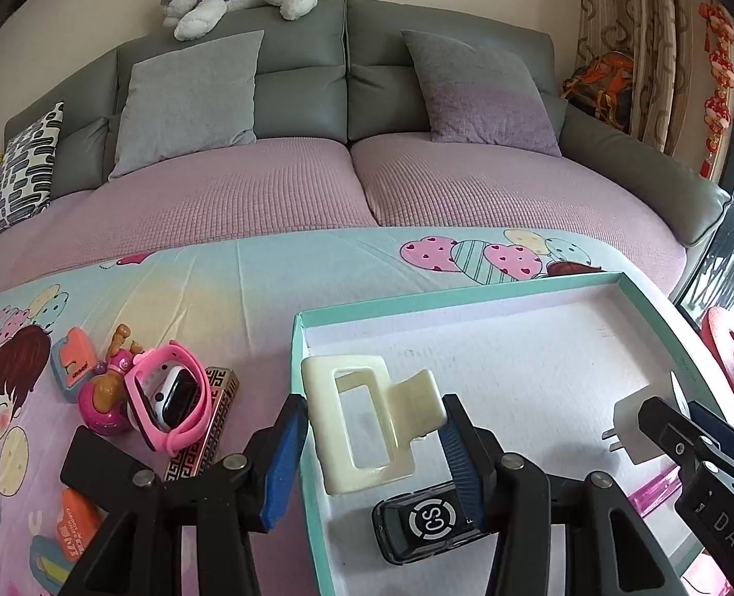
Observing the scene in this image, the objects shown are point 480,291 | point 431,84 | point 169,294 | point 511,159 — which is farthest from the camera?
point 431,84

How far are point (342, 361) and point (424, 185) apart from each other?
0.398 metres

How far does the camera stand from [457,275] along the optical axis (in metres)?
0.266

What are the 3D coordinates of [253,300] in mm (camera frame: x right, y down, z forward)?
(-89, 1, 238)

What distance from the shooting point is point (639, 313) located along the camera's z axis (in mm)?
208

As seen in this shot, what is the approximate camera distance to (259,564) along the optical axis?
0.341ft

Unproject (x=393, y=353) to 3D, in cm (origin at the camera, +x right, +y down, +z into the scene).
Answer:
(1.7, 3.5, 19.7)

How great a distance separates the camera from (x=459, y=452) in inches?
3.31

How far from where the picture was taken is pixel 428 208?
1.371ft

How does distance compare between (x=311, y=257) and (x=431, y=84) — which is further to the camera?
(x=431, y=84)

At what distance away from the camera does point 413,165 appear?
1.699ft

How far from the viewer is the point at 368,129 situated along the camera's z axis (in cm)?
79.2

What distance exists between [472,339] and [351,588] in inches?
6.66

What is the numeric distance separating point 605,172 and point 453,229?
2.515 feet

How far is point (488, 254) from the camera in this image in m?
0.293

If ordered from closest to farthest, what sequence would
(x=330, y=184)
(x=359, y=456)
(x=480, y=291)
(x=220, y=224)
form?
1. (x=359, y=456)
2. (x=480, y=291)
3. (x=220, y=224)
4. (x=330, y=184)

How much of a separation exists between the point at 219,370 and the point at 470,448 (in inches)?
6.06

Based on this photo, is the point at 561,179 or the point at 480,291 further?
the point at 561,179

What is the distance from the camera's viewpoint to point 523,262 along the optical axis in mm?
285

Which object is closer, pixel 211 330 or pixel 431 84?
pixel 211 330

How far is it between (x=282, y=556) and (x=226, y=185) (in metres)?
0.488

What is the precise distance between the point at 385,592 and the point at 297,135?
0.893 metres

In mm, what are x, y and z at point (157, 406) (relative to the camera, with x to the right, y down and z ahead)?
(-114, 56, 136)
